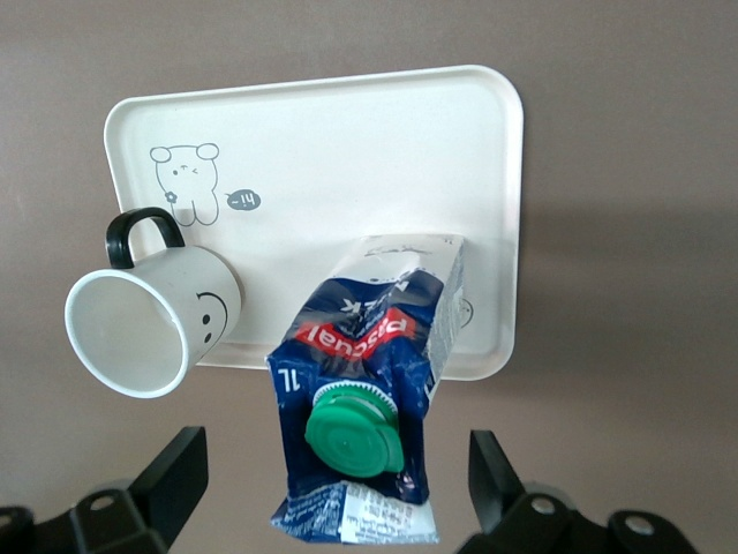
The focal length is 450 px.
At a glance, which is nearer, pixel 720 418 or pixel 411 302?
pixel 411 302

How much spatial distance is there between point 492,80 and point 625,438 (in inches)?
11.00

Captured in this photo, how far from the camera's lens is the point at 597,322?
1.036 ft

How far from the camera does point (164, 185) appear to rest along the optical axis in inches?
13.93

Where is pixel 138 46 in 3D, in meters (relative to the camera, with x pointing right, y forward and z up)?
(-0.171, 0.325, 0.170)

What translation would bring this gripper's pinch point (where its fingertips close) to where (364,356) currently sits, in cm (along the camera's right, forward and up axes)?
(0.8, 0.4, 3.1)

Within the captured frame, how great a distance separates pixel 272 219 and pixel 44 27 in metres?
0.225

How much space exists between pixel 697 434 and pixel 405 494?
28.7 centimetres

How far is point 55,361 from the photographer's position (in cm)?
44.5

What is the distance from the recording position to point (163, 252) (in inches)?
13.41

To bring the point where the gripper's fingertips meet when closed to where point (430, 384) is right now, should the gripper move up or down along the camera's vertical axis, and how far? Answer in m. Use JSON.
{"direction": "up", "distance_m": 0.022}

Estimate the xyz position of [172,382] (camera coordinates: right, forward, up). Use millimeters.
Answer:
(-134, 299, -70)

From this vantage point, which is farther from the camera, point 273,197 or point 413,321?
point 273,197

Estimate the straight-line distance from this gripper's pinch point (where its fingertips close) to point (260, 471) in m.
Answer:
0.313

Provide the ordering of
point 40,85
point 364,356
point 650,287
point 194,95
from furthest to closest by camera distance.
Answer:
point 40,85 → point 194,95 → point 650,287 → point 364,356

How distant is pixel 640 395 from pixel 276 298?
28.7cm

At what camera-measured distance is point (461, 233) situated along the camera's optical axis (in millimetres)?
313

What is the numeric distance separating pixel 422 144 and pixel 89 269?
316mm

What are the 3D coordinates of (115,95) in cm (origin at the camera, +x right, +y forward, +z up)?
(-19.7, 34.1, 14.1)

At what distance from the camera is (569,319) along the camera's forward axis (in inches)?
12.59

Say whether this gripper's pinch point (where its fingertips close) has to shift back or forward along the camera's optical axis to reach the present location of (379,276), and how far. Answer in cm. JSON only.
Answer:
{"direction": "forward", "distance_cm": 6.2}

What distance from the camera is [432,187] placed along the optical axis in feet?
1.011

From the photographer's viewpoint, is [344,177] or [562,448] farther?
[562,448]

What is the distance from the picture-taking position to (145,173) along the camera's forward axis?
0.354 meters

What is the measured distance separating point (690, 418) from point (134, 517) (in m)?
0.365

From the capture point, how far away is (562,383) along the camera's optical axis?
0.336 metres

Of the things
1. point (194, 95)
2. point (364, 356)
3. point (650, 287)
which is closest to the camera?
point (364, 356)
